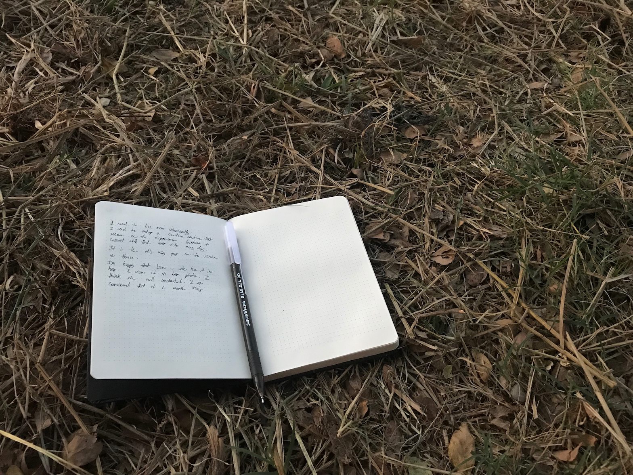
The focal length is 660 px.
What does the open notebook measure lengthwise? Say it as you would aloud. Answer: Eighteen centimetres.
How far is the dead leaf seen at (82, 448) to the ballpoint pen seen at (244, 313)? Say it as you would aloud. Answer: Twelve centimetres.
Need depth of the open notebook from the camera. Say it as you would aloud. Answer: Forty-one centimetres.
